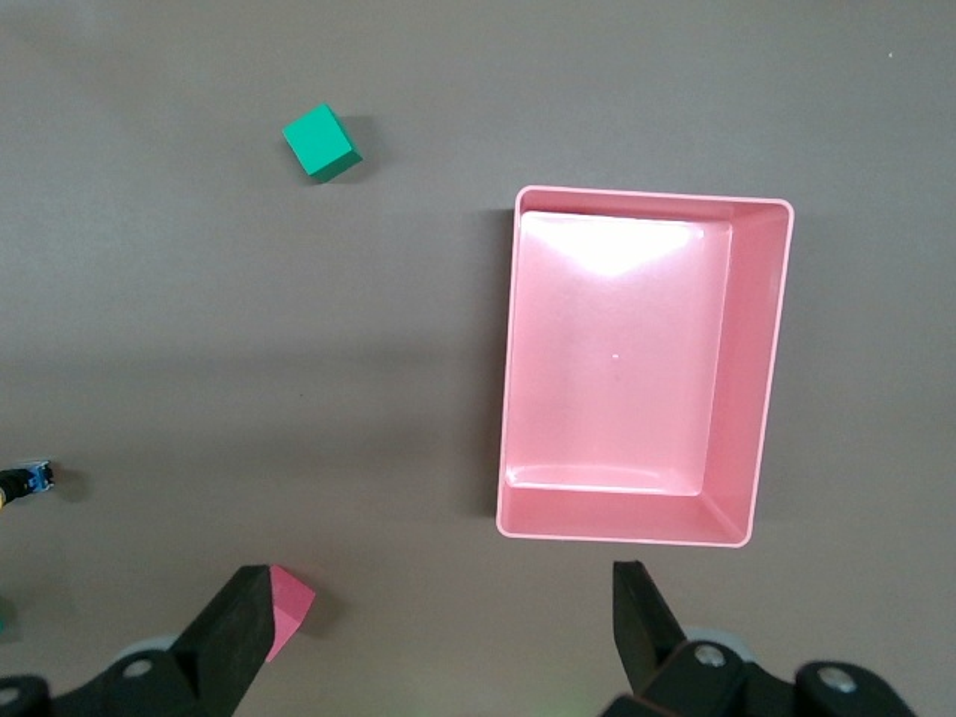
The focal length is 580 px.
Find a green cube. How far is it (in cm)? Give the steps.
Pixel: (320, 142)
Endpoints: (304, 115), (338, 172)
Span in pixels = √((338 - 304)² + (172 - 115)²) = 66 px
Physical span ≈ 5.9 cm
Distance = focal length · physical span / span in pixels = 580 · 5.9 / 66 = 51.8 cm
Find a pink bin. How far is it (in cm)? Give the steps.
Pixel: (649, 295)
Endpoints: (508, 359), (772, 375)
Span in pixels = √((772 - 508)² + (375 - 359)²) = 264 px
Physical span ≈ 25.5 cm
Distance = focal length · physical span / span in pixels = 580 · 25.5 / 264 = 56.0 cm
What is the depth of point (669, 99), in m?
0.571
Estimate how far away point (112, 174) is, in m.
0.589
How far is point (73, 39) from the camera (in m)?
0.567
